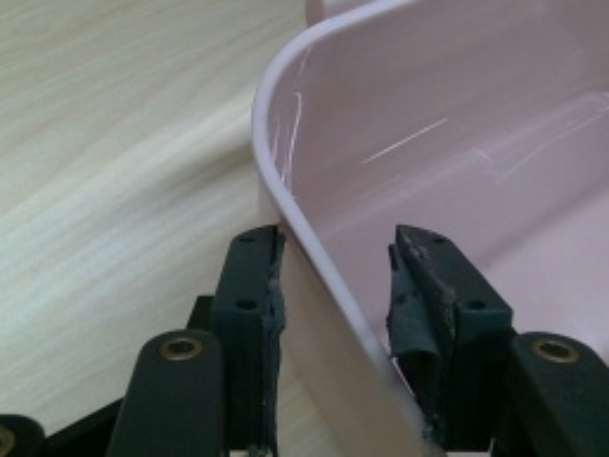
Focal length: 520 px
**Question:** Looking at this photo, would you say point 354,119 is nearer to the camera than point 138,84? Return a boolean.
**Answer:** true

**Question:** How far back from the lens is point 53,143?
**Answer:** 22.1 cm

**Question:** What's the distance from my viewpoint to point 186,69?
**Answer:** 24.0 cm

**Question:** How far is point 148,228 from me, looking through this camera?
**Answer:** 21.3 cm

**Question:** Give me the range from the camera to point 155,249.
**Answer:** 21.1 cm

